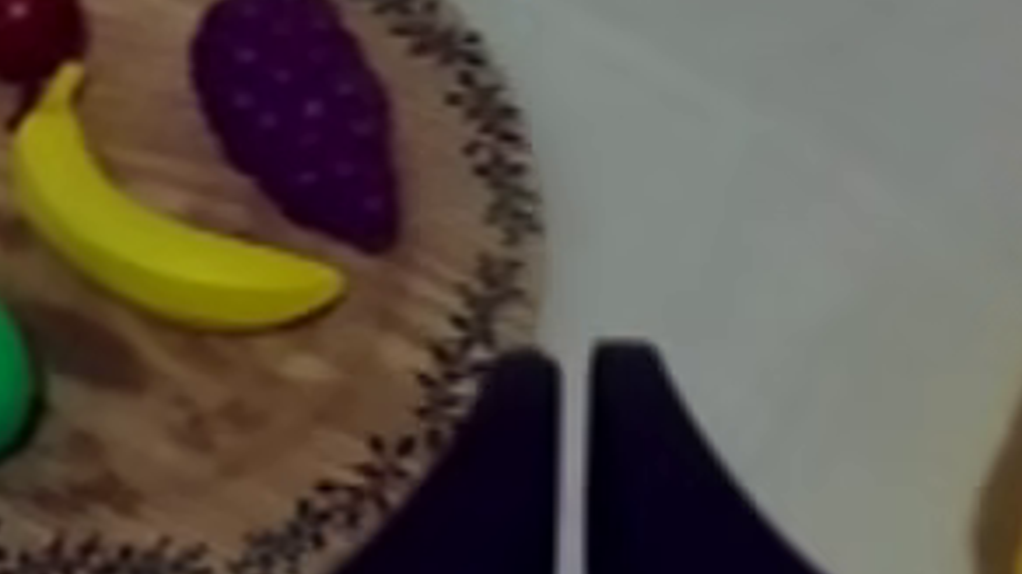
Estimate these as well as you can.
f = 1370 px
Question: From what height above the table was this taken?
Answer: 45.0 centimeters

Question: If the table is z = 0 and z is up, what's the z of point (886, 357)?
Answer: 0.0 centimeters

